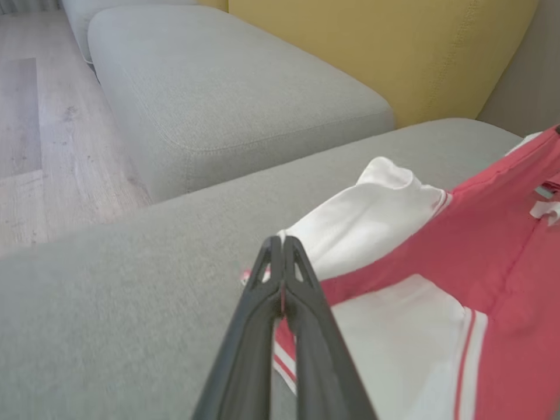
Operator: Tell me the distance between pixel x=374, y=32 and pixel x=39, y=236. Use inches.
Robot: 39.4 inches
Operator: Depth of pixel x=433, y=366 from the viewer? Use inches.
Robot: 7.7 inches
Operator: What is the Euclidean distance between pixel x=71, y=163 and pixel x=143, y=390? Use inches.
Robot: 39.6 inches
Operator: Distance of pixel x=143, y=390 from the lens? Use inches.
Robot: 6.9 inches
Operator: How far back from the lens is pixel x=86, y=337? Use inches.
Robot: 7.8 inches
